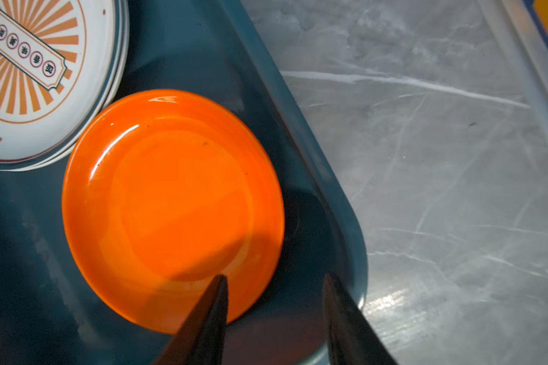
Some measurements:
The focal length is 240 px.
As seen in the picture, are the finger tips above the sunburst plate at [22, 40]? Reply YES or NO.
NO
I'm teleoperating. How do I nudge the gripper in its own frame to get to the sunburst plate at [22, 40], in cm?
Left: 19.0 centimetres, up: 7.5 centimetres and forward: 13.2 centimetres
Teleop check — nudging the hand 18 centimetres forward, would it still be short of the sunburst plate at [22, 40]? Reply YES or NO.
NO
